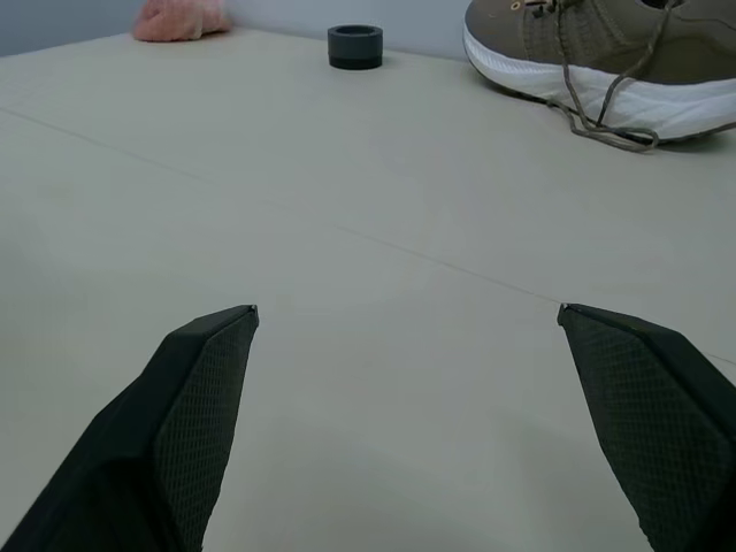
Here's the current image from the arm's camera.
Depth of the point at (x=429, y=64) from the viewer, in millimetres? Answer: It's about 524 mm away.
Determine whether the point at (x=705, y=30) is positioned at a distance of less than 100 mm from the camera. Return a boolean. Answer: false
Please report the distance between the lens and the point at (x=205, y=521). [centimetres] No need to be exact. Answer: Maybe 7 cm.
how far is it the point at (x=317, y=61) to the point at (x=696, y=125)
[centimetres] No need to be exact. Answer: They're about 39 cm apart.
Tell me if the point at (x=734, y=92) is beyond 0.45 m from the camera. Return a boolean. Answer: false
